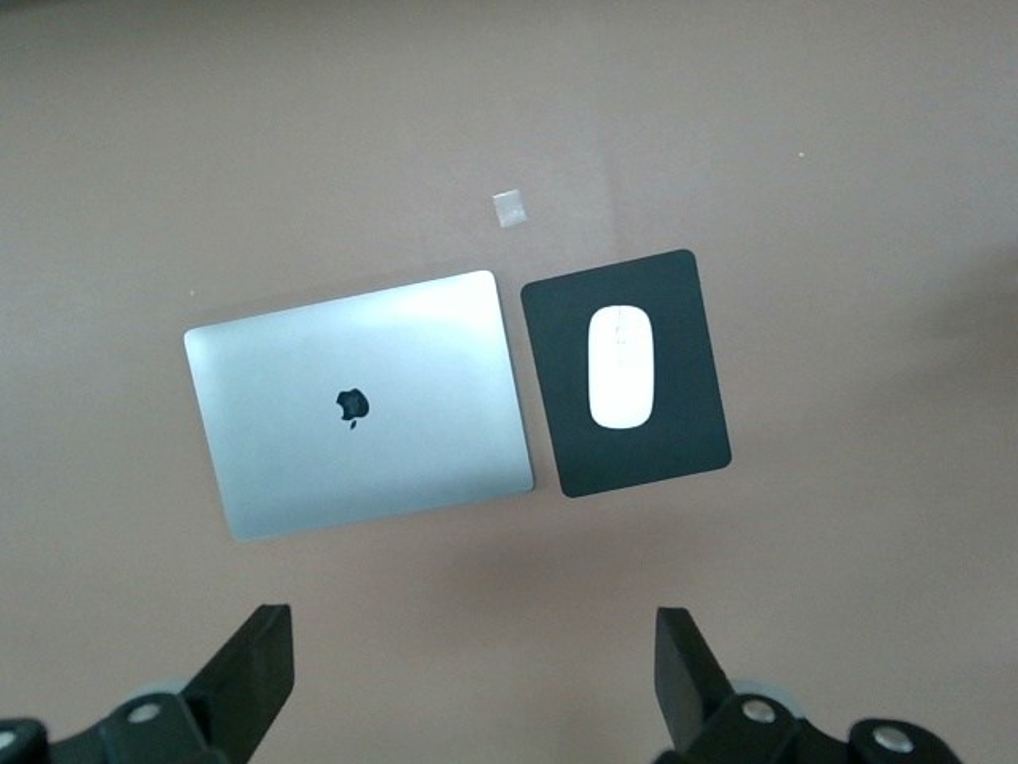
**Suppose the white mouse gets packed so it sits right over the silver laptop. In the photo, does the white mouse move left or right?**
left

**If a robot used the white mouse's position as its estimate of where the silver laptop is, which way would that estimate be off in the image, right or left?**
right

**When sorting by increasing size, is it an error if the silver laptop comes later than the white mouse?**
no

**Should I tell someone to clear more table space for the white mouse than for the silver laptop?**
no

